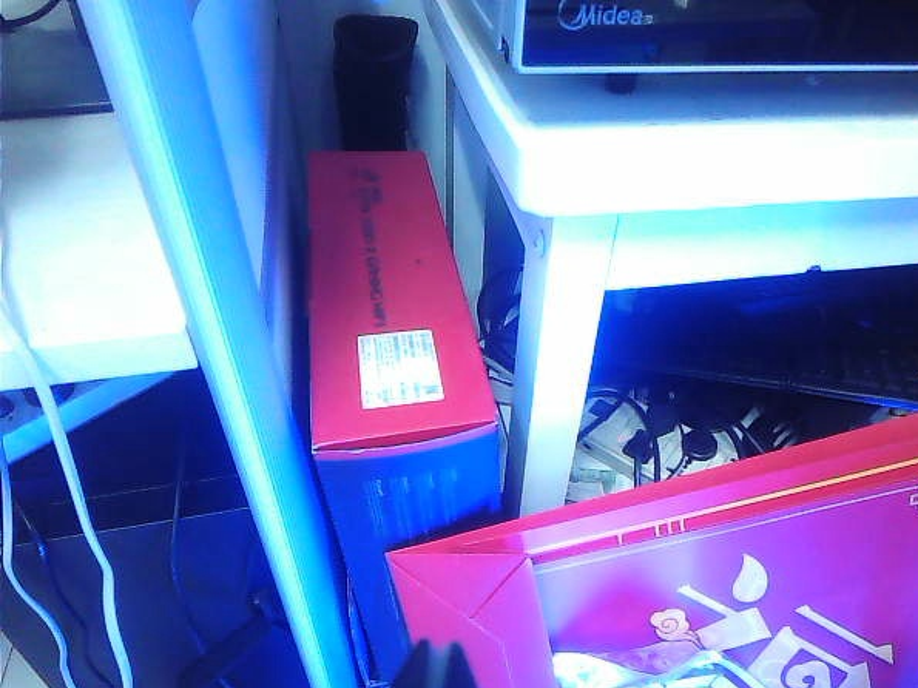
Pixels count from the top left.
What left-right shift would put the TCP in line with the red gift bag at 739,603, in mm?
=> 168 millimeters to the right
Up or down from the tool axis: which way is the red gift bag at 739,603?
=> down
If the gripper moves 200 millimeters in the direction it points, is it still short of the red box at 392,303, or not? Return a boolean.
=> true
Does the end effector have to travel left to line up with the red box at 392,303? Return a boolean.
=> true
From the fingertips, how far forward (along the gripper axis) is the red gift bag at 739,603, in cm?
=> 28.7 centimeters
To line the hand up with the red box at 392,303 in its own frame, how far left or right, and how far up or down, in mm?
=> 75 millimeters to the left and 117 millimeters down
